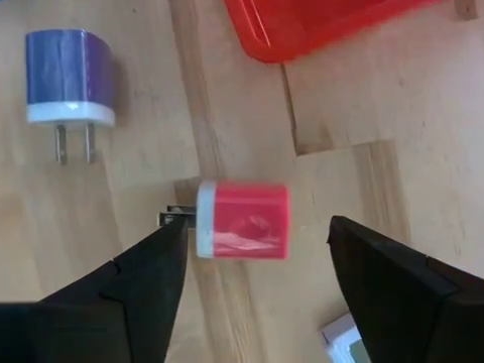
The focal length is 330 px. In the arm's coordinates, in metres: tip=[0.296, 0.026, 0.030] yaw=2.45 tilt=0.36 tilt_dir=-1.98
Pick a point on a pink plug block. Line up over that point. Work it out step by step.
Pink plug block: pixel (243, 210)
Where the gripper would land: (266, 227)
Gap right in the image ~ -0.009 m
Gap up in the image ~ 0.007 m
Image right, in the arm's axes = (cos(yaw), sin(yaw)) = (cos(2.45), sin(2.45)) = (-0.770, 0.638)
Image up, in the arm's axes = (-sin(yaw), cos(yaw)) = (-0.638, -0.770)
Move = gap right * image right + gap up * image up = -0.009 * (-0.770, 0.638) + 0.007 * (-0.638, -0.770) = (0.002, -0.011) m
Goal = tip + move = (0.296, 0.026) + (0.002, -0.011) = (0.298, 0.015) m
Length of the move = sqrt(0.002**2 + (-0.011)**2) = 0.011 m
Lined up to begin with (within 0.02 m)? 0.011 < 0.02, so yes
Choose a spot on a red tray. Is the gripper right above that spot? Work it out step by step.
Red tray: pixel (283, 26)
Where the gripper would land: (266, 227)
Gap right in the image ~ 0.007 m
Gap up in the image ~ 0.082 m
Image right, in the arm's axes = (cos(yaw), sin(yaw)) = (cos(2.45), sin(2.45)) = (-0.770, 0.638)
Image up, in the arm's axes = (-sin(yaw), cos(yaw)) = (-0.638, -0.770)
Move = gap right * image right + gap up * image up = 0.007 * (-0.770, 0.638) + 0.082 * (-0.638, -0.770) = (-0.058, -0.059) m
Goal = tip + move = (0.296, 0.026) + (-0.058, -0.059) = (0.238, -0.033) m
Length of the move = sqrt((-0.058)**2 + (-0.059)**2) = 0.083 m
Lined up (within 0.02 m)? 0.083 >= 0.02, so no
